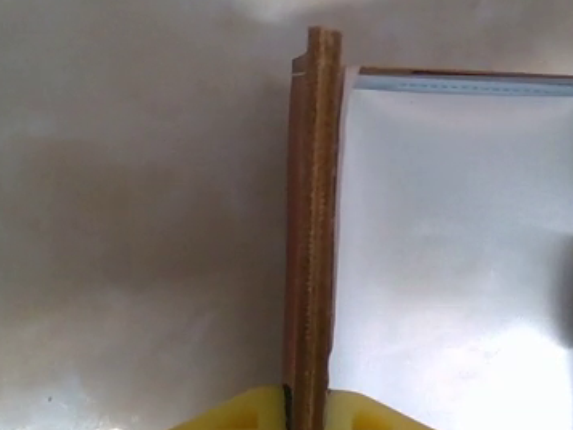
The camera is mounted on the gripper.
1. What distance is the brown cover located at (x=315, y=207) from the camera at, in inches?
2.7 inches.
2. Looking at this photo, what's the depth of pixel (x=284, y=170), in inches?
5.9 inches.
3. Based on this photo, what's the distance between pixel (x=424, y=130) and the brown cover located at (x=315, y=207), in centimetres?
6.7 centimetres.
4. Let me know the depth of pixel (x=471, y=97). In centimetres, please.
12.8 centimetres.
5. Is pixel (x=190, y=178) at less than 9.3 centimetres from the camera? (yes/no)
No.
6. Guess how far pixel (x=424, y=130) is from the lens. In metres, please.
0.128 metres.
